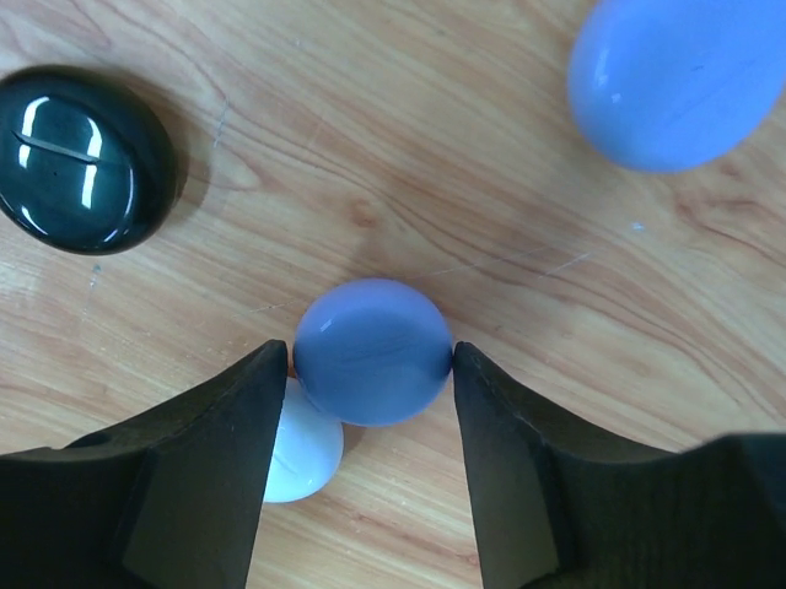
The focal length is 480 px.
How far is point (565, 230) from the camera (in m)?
0.144
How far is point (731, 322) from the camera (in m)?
0.156
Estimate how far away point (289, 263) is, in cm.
15.0
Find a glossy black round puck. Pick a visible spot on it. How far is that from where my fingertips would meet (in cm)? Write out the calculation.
Where the fingertips would meet: at (368, 354), depth ≈ 14.9 cm
Glossy black round puck: at (89, 160), depth ≈ 11.7 cm
Ahead = object depth − fingertip depth = 11.7 − 14.9 = -3.2 cm
Right of the fingertips ≈ -6.8 cm
Down from the fingertips ≈ -5.2 cm
Straight-line distance = √(ahead² + right² + down²) = √((-3.2)² + (-6.8)² + (-5.2)²) = 9.1 cm
